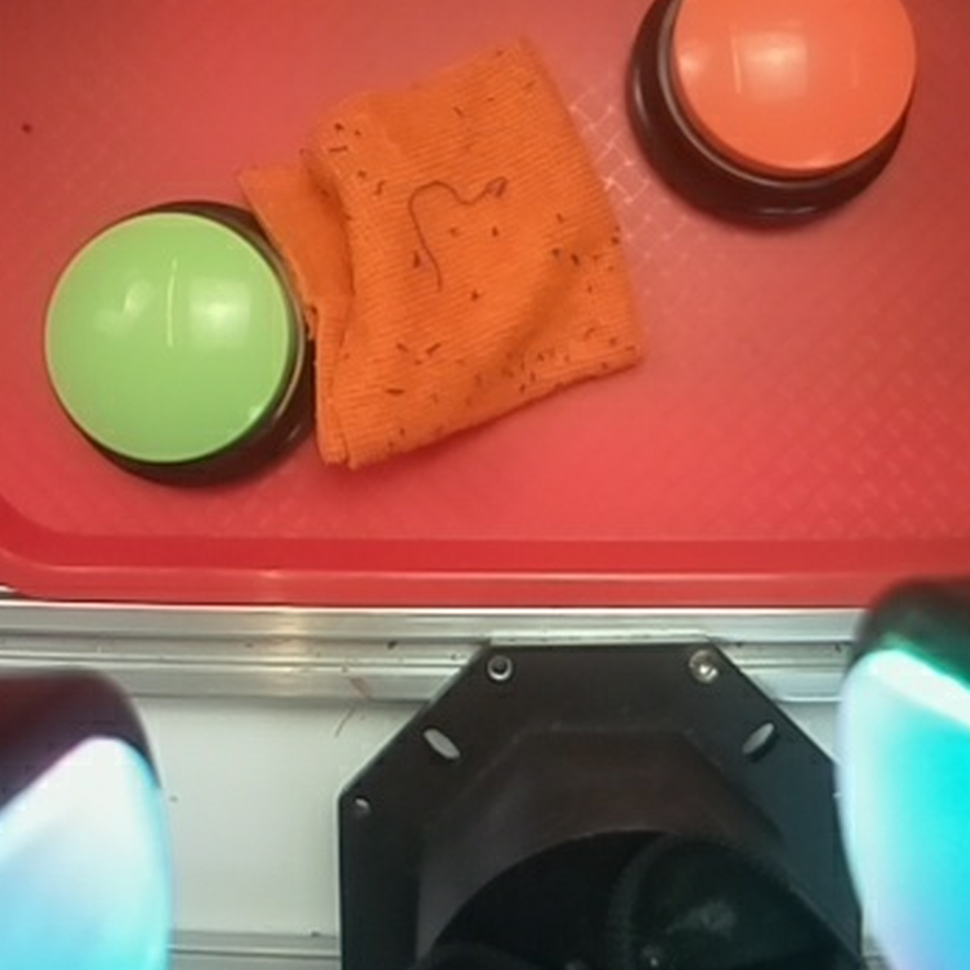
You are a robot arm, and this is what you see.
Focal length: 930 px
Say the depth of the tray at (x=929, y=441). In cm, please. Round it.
29 cm
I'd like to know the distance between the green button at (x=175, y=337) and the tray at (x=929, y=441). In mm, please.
231 mm
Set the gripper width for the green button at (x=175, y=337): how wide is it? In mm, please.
70 mm
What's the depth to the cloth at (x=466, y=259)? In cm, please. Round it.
26 cm
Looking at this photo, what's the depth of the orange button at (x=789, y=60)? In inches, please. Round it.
10 in
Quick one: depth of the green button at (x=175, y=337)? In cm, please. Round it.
25 cm
